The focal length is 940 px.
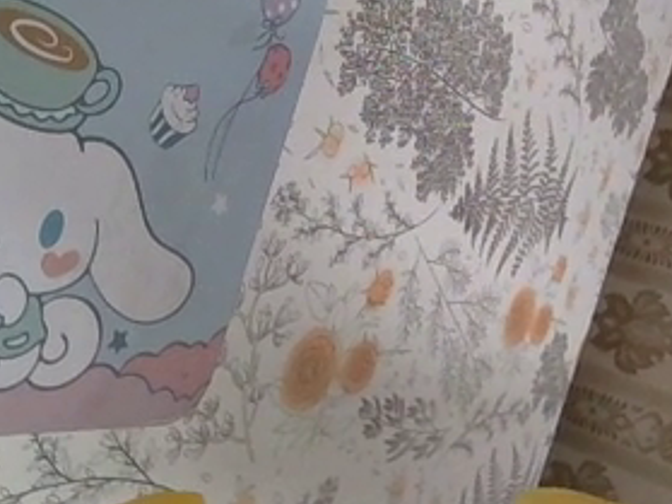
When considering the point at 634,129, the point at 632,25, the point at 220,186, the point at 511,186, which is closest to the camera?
the point at 220,186

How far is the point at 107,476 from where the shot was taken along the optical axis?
0.341 m

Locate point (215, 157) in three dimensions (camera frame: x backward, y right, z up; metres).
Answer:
(-0.229, -0.029, 0.023)

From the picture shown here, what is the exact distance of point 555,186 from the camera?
0.592 m

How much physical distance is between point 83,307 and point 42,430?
0.094 ft

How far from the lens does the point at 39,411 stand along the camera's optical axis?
20.9 centimetres

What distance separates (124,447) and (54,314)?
15.1cm

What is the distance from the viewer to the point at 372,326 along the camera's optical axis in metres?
0.460

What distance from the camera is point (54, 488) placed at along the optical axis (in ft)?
1.057

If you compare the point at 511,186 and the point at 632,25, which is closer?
the point at 511,186

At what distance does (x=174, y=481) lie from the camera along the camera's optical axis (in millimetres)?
372

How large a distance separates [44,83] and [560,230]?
48.1 centimetres

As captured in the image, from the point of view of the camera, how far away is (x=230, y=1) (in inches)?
8.55

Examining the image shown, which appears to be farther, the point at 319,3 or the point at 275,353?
the point at 275,353

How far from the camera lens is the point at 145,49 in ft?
0.662

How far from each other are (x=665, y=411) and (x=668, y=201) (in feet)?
0.538

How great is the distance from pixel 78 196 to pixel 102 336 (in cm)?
3.6

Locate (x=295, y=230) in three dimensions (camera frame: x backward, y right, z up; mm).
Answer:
(-390, -17, 9)

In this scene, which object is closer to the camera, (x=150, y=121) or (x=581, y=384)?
(x=150, y=121)

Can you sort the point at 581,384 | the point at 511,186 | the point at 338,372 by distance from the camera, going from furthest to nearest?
the point at 581,384 → the point at 511,186 → the point at 338,372

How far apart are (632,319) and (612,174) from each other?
135 mm

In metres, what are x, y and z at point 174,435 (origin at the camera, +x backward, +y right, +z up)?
(-0.365, -0.062, -0.070)

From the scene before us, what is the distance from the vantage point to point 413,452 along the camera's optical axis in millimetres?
531
